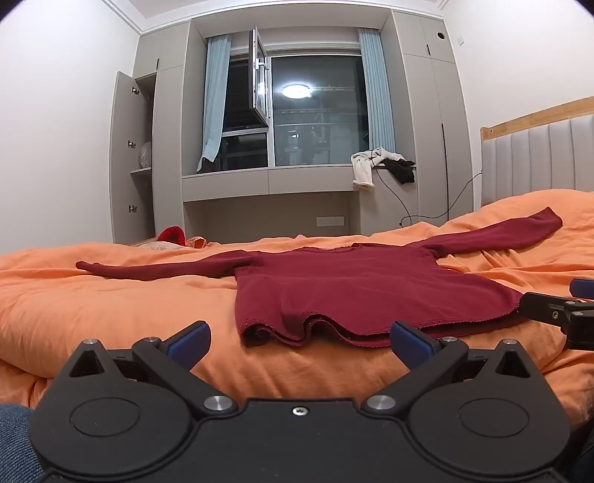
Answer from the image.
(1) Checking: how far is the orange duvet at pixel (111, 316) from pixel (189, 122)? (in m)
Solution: 2.4 meters
